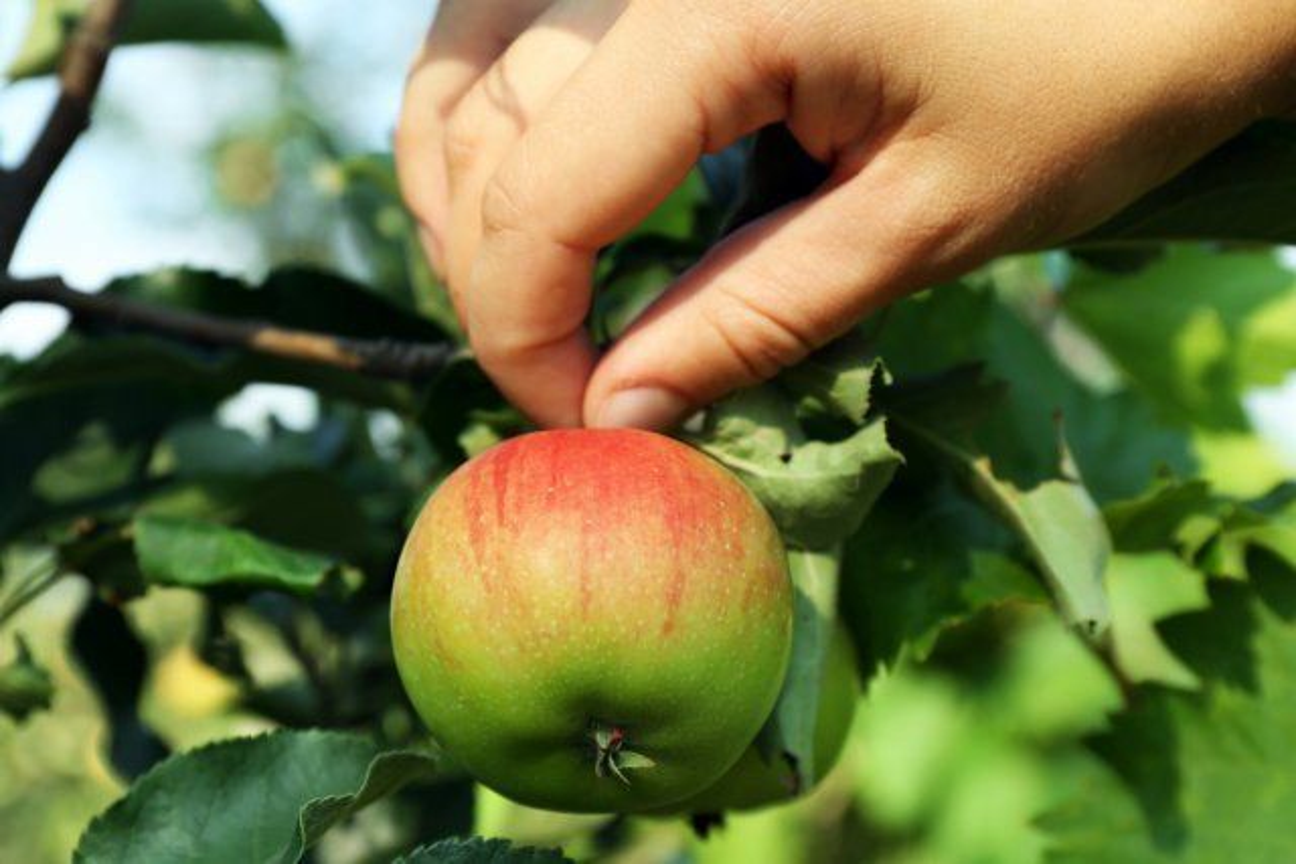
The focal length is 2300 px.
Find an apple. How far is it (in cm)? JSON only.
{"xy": [594, 620], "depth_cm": 38.6}
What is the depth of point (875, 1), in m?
0.392
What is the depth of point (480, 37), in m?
0.475
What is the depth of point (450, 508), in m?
0.408
